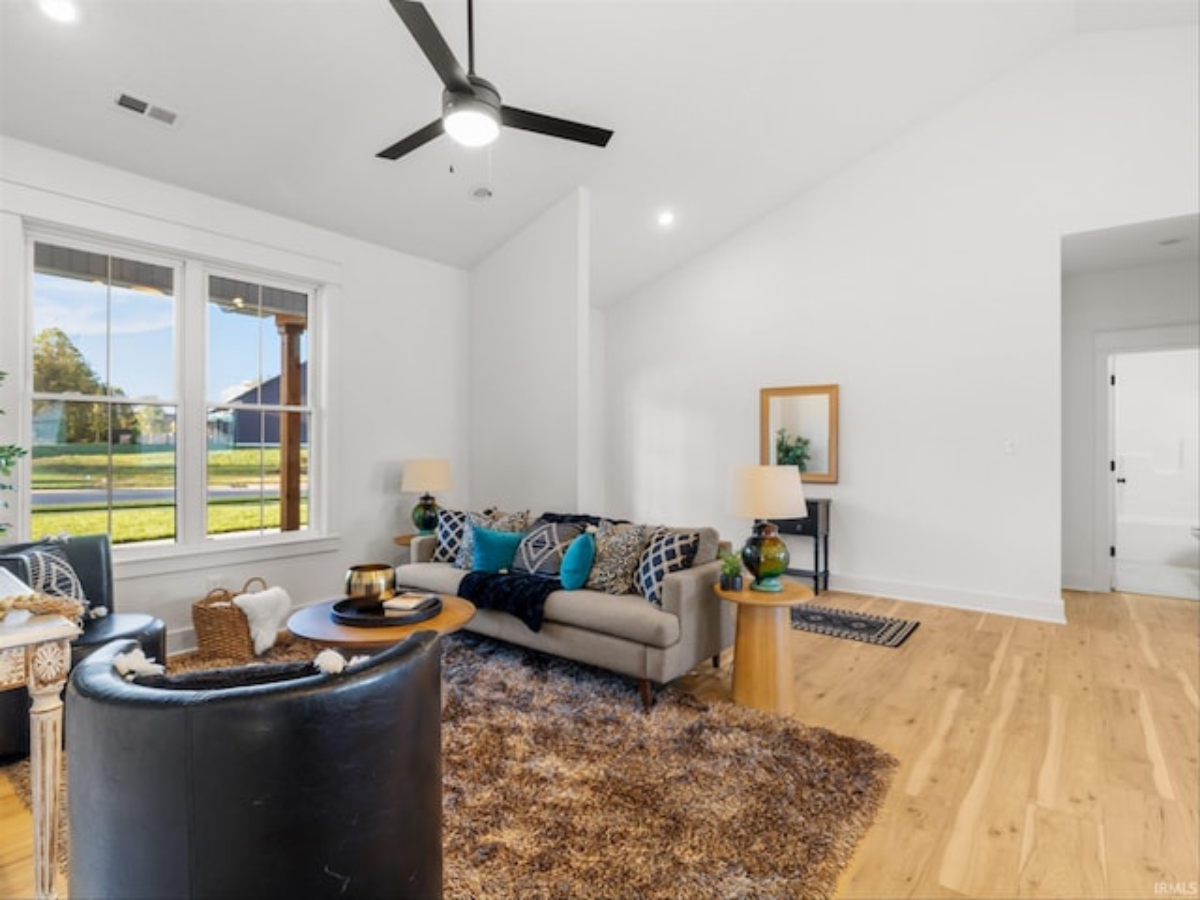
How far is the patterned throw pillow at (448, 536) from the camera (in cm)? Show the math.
Edge pixels: (454, 510), (446, 563)
Real span ≈ 36.6 cm
Span in the image = √((454 - 446)² + (563 - 510)²) = 54 px
Focal length ≈ 600 px
Distance = focal length × real span / span in the image = 600 × 36.6 / 54 = 406.7 cm
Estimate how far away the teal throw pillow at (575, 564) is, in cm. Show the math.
Edge pixels: (586, 532), (569, 590)
Real span ≈ 33.6 cm
Span in the image = √((586 - 569)² + (590 - 532)²) = 60 px
Distance = focal length × real span / span in the image = 600 × 33.6 / 60 = 336.0 cm
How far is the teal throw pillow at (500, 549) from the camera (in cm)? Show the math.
Edge pixels: (471, 539), (522, 539)
Real span ≈ 32.3 cm
Span in the image = 522 - 471 = 51 px
Distance = focal length × real span / span in the image = 600 × 32.3 / 51 = 380.0 cm
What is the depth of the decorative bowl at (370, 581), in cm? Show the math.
Edge pixels: (344, 582), (396, 582)
Real span ≈ 24.4 cm
Span in the image = 396 - 344 = 52 px
Distance = focal length × real span / span in the image = 600 × 24.4 / 52 = 281.5 cm
